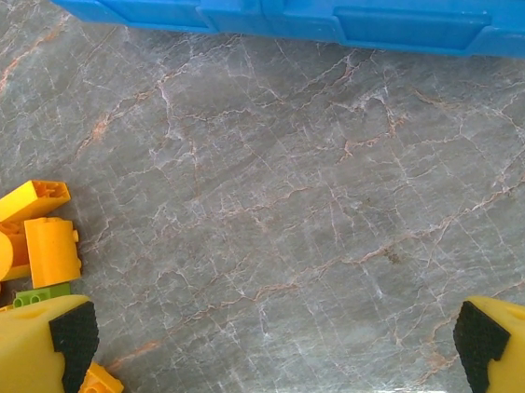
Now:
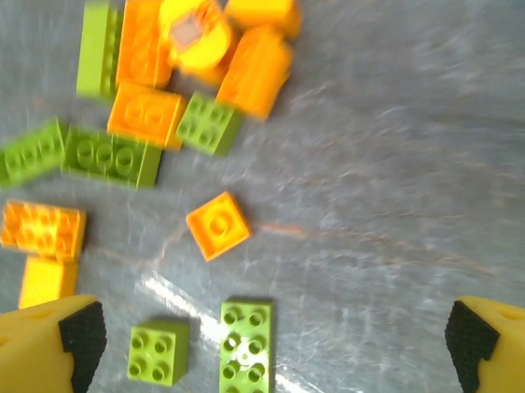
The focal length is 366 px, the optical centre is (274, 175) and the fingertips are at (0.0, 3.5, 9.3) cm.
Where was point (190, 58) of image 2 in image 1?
out of view
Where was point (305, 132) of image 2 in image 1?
[115, 265]
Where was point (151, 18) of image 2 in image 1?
out of view
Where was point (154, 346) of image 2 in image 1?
out of view
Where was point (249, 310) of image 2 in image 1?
out of view
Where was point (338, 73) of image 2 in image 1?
[110, 207]
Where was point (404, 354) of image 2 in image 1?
[276, 388]
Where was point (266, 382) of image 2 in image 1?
out of view
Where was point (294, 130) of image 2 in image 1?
[107, 268]
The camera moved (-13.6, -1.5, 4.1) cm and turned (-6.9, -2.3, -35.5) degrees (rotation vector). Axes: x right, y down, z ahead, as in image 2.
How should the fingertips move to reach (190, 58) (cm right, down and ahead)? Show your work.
In image 1: out of view, so can't triangulate
Estimated depth ~ 22.7 cm
Right of the camera = (x - centre x) * depth / focal length = (190 - 274) * 22.7 / 366 = -5.2 cm
Down from the camera = (y - centre y) * depth / focal length = (58 - 175) * 22.7 / 366 = -7.3 cm
From the fingertips = (right, down, depth) - fingertips = (-5.2, -7.3, 22.7) - (0.0, 3.5, 9.3) = (-5.2, -10.8, 13.4) cm
Between the fingers? no
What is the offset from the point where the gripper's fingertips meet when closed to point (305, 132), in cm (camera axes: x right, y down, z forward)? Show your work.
In image 1: (115, 265)
Lens distortion: small
Corrected for the turn = (115, 265) rotated by (6.9, 2.3, 35.5) degrees = (123, 120)
Disparity in x = 123 - 305 = -182 px
Pixels from centre = 123 - 274 = -151 px
Depth = (focal length * move right - pixels from centre * move ahead) / disparity = (366 * (-13.6) - (-151) * 4.1) / (-182) = (-4977.6 - (-619.1)) / (-182) = -4358.5 / (-182) = 23.9 cm
Right of the camera = (x - centre x) * depth / focal length = (305 - 274) * 23.9 / 366 = 2.0 cm
Down from the camera = (y - centre y) * depth / focal length = (132 - 175) * 23.9 / 366 = -2.8 cm
From the fingertips = (right, down, depth) - fingertips = (2.0, -2.8, 23.9) - (0.0, 3.5, 9.3) = (2.0, -6.3, 14.6) cm
Between the fingers? no
